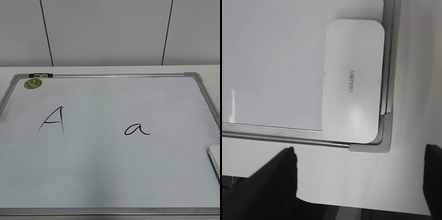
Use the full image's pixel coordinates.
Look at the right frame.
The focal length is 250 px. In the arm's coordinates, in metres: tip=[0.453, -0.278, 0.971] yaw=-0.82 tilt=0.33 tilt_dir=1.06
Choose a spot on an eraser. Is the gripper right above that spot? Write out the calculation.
Eraser: pixel (353, 77)
Going straight down, the gripper lands at: (370, 117)
Offset right in the picture: about -0.021 m
Offset up in the picture: about 0.045 m
Picture right, in the arm's axes = (cos(yaw), sin(yaw)) = (cos(-0.82), sin(-0.82)) = (0.682, -0.731)
Picture up, in the arm's axes = (-sin(yaw), cos(yaw)) = (0.731, 0.682)
Move = offset right * picture right + offset up * picture up = -0.021 * (0.682, -0.731) + 0.045 * (0.731, 0.682) = (0.019, 0.046) m
Goal = tip + move = (0.453, -0.278) + (0.019, 0.046) = (0.472, -0.232) m
Distance to move = sqrt(0.019^2 + 0.046^2) = 0.050 m
Lined up (within 0.02 m)? 0.050 >= 0.02, so no
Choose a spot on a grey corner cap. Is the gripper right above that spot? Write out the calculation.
Grey corner cap: pixel (370, 146)
Going straight down, the gripper lands at: (370, 117)
Offset right in the picture: about -0.001 m
Offset up in the picture: about -0.036 m
Picture right, in the arm's axes = (cos(yaw), sin(yaw)) = (cos(-0.82), sin(-0.82)) = (0.682, -0.731)
Picture up, in the arm's axes = (-sin(yaw), cos(yaw)) = (0.731, 0.682)
Move = offset right * picture right + offset up * picture up = -0.001 * (0.682, -0.731) + (-0.036) * (0.731, 0.682) = (-0.027, -0.024) m
Goal = tip + move = (0.453, -0.278) + (-0.027, -0.024) = (0.426, -0.302) m
Distance to move = sqrt((-0.027)^2 + (-0.024)^2) = 0.036 m
Lined up (within 0.02 m)? 0.036 >= 0.02, so no
